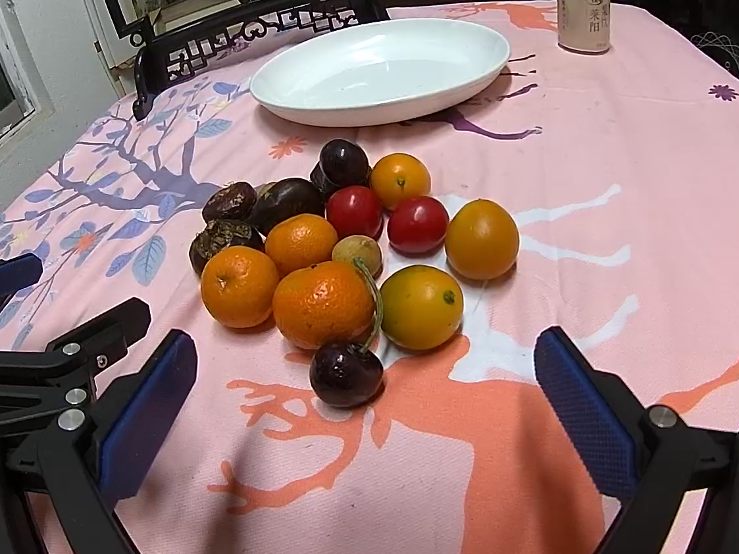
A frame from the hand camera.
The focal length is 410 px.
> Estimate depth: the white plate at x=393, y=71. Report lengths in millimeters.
Roughly 399 mm from the viewpoint.
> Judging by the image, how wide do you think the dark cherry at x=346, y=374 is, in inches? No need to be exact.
1 in wide.
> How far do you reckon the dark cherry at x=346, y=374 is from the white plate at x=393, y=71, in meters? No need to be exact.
0.33 m or so.
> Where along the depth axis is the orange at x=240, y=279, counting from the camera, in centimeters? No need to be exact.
Looks like 18 cm.
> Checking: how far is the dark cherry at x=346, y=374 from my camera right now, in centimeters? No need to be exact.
It's about 14 cm away.
